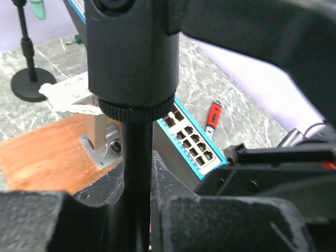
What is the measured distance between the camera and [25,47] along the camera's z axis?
46.7 centimetres

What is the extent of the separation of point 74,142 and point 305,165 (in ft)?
1.601

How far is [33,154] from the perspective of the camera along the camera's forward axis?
477 mm

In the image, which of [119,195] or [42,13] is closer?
[119,195]

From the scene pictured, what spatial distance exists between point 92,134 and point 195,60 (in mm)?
579

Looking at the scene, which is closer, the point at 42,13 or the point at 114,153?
the point at 42,13

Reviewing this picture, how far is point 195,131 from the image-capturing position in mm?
306

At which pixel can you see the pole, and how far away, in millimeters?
[137,152], 79 millimeters

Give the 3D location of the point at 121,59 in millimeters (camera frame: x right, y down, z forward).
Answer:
(-12, -18, 60)

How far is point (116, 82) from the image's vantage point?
2.47 inches

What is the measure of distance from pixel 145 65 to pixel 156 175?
0.053m

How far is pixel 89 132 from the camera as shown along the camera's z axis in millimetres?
443

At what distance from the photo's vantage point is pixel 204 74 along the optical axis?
852mm

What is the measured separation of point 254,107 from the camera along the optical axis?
85.3cm

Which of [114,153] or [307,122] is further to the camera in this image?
[307,122]

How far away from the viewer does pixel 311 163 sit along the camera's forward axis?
14.8cm

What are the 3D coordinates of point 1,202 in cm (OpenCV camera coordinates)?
(-2.5, 1.1, 3.2)

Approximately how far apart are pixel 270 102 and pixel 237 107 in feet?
0.506
